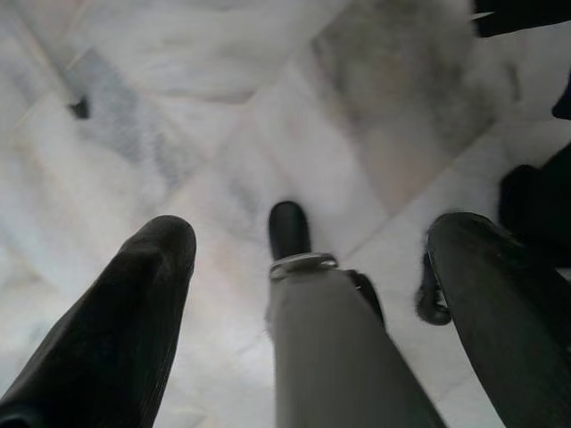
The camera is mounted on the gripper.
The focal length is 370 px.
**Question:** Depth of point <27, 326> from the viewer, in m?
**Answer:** 0.644 m.

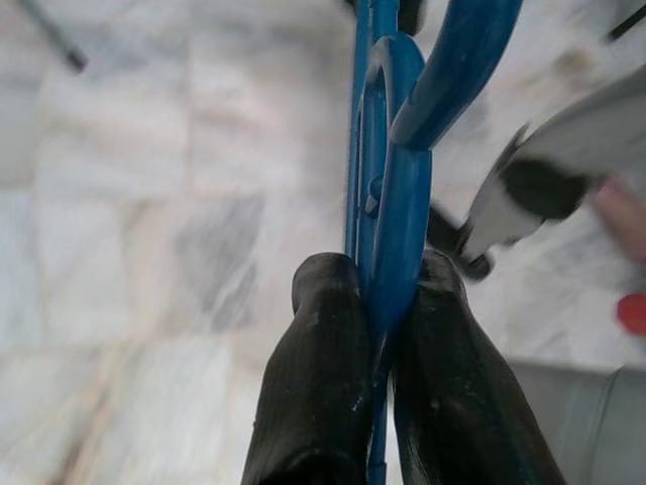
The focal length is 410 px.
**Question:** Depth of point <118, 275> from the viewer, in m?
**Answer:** 0.703 m.

